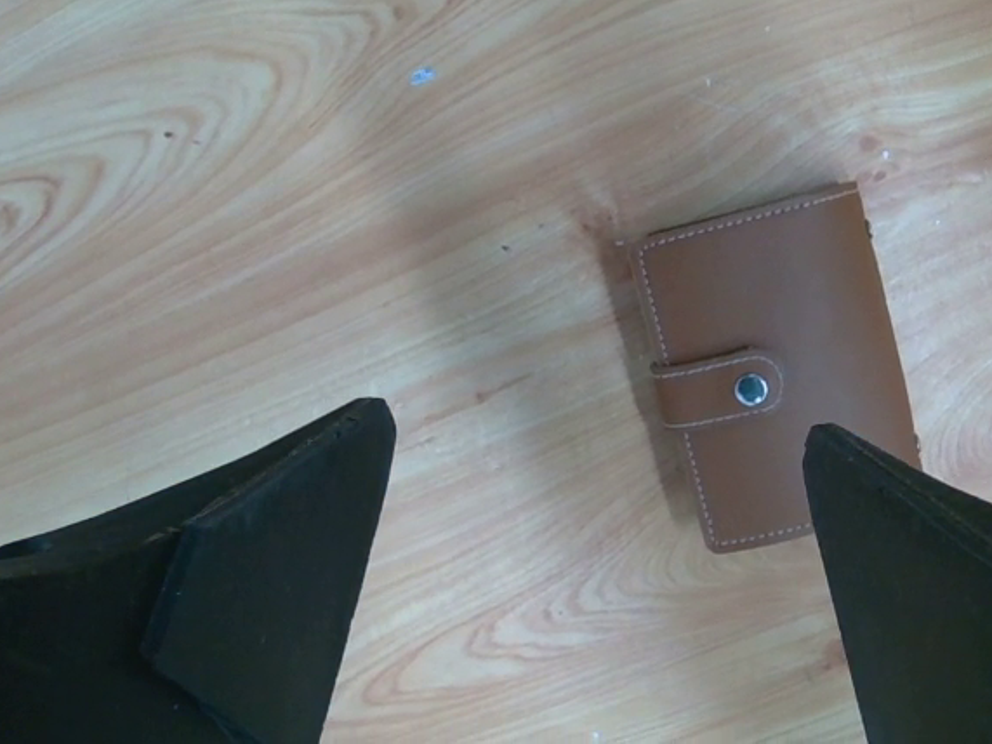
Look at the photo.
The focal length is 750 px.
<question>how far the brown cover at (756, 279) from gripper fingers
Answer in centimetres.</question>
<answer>10.1</answer>
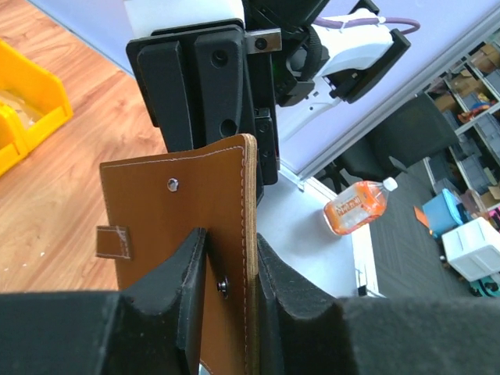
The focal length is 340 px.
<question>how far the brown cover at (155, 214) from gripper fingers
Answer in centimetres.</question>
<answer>4.6</answer>
